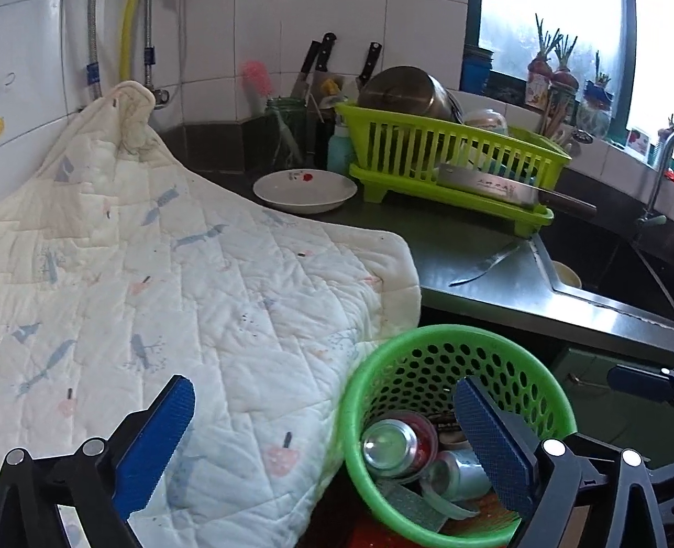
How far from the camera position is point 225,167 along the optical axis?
704 millimetres

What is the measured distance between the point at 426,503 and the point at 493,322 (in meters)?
0.249

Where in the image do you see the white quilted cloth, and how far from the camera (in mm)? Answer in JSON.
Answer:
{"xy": [138, 290], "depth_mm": 342}

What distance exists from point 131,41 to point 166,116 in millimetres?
225

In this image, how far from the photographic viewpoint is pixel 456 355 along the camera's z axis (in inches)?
15.49

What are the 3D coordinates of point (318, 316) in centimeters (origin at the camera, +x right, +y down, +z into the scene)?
(-1.9, 4.3, 33.0)

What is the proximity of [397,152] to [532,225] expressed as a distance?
0.289 meters

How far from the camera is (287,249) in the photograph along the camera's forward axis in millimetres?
431

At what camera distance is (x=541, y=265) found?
0.471 meters

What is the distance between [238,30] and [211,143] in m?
0.279

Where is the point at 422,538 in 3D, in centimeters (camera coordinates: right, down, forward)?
(7.1, 20.9, 18.6)

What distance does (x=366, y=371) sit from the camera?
322mm

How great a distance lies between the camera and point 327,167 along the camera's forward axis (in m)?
0.685

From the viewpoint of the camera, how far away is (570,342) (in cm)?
38.6

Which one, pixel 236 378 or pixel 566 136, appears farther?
pixel 566 136

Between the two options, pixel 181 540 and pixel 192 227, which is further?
pixel 192 227

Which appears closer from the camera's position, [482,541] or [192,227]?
[482,541]

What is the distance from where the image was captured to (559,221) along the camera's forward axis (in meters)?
0.701
